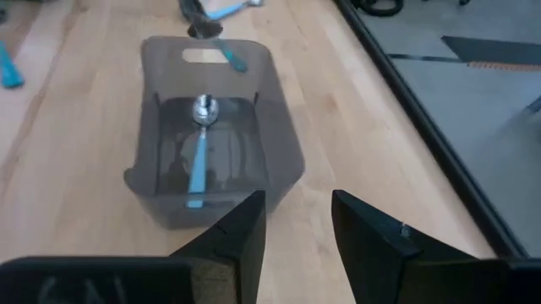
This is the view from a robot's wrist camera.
Left or right: where is the bin at pixel x=215, y=127 relative to the jaws? Answer: left
How far is it, along the gripper's heading, from the fingertips to the bin at pixel x=215, y=127? Answer: 23.1 cm
